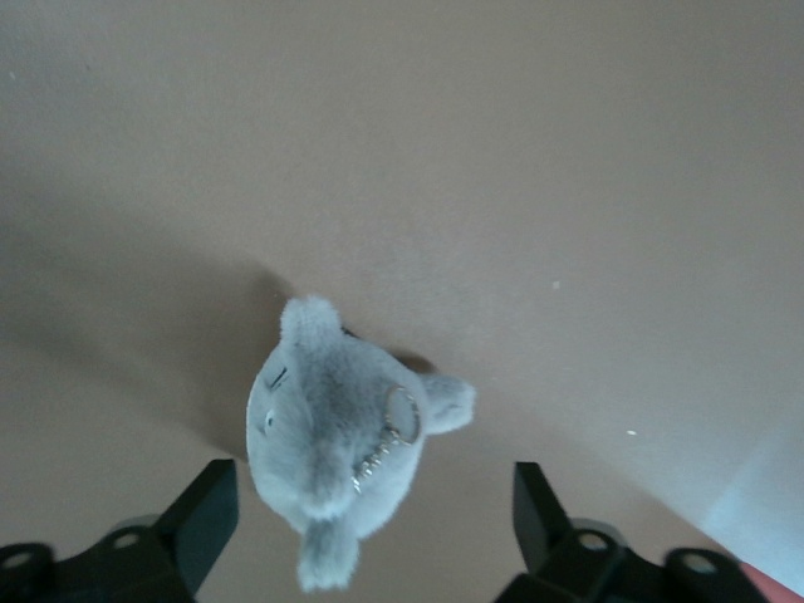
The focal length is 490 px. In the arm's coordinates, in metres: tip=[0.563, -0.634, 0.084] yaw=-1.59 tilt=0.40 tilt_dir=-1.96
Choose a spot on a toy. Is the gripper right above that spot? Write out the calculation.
Toy: at (333, 434)
Where the gripper would land: (358, 460)
Gap right in the picture ≈ -0.007 m
Gap up in the picture ≈ 0.009 m
Picture right, in the arm's axes = (cos(yaw), sin(yaw)) = (cos(-1.59), sin(-1.59)) = (-0.019, -1.000)
Picture up, in the arm's axes = (-sin(yaw), cos(yaw)) = (1.000, -0.019)
Move = gap right · picture right + gap up · picture up = -0.007 · (-0.019, -1.000) + 0.009 · (1.000, -0.019) = (0.009, 0.007) m
Target = tip + move = (0.563, -0.634) + (0.009, 0.007) = (0.572, -0.627) m
Length of the move = √(0.009² + 0.007²) = 0.011 m
Lined up (within 0.02 m)? 0.011 < 0.02, so yes
